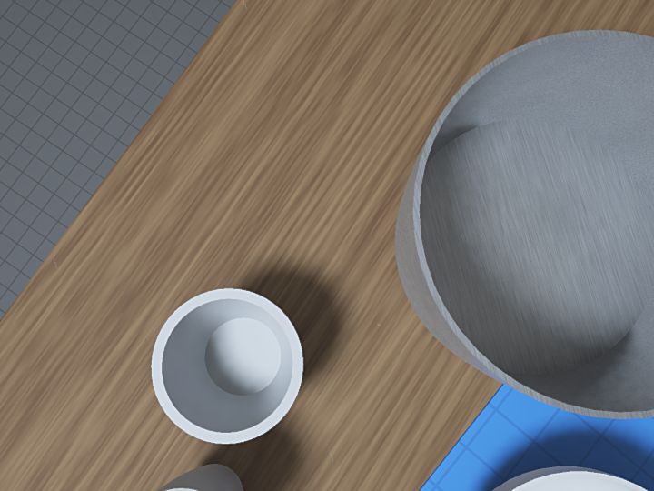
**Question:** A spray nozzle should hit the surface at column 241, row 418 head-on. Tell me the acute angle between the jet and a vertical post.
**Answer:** 79 deg

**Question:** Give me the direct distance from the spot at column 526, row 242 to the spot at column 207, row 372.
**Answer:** 18.4 centimetres

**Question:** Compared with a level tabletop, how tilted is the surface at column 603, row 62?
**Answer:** 89 deg

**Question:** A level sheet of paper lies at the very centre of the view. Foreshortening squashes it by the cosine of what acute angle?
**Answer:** 7 deg

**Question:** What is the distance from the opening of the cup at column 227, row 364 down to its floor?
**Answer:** 4.3 centimetres

